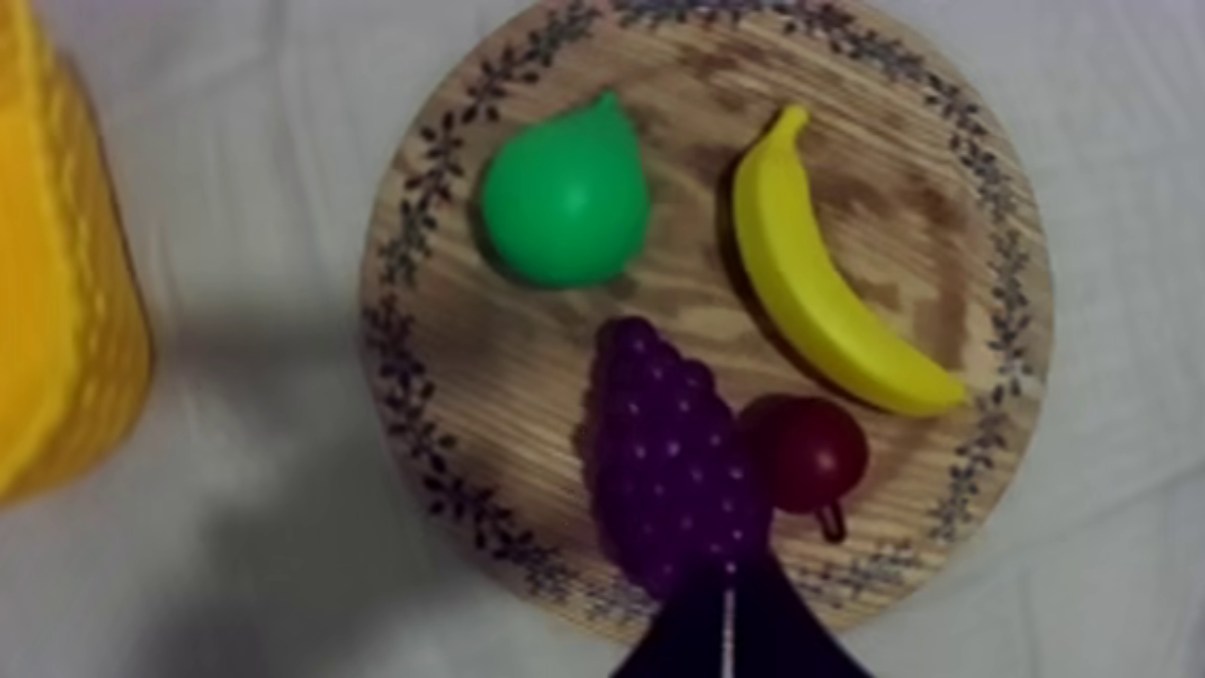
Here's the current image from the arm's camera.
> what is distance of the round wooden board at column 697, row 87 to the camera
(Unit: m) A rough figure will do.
0.36 metres, roughly.
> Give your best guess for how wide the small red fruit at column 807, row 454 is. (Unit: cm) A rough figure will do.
4 centimetres
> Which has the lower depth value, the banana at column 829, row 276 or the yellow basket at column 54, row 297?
The yellow basket, by the look of it.
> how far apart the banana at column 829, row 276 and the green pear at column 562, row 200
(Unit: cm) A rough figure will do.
roughly 12 centimetres
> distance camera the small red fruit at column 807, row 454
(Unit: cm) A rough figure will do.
Maybe 33 centimetres.
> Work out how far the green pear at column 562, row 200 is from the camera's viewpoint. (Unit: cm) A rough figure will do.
That's 30 centimetres.
